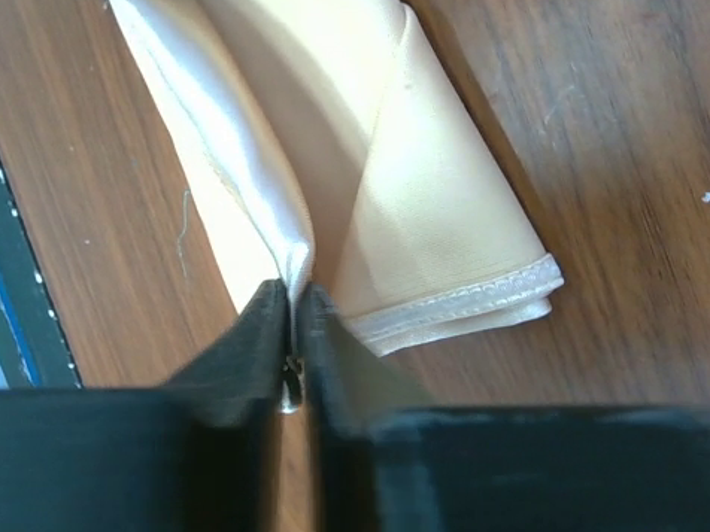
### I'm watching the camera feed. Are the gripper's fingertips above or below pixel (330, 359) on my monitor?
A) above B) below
A

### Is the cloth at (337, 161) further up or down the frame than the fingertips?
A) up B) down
A

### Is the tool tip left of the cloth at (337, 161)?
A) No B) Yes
B

